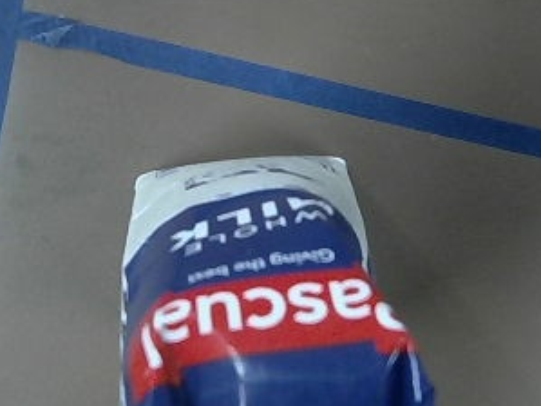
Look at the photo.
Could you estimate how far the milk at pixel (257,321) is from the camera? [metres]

Close to 0.136 m.

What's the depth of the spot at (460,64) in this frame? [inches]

That's 11.4 in.

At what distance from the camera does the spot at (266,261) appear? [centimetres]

Looks like 14.7 cm.

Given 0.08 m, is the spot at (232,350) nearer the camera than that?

No.

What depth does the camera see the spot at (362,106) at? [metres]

The depth is 0.290 m.

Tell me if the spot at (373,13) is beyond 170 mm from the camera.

Yes.

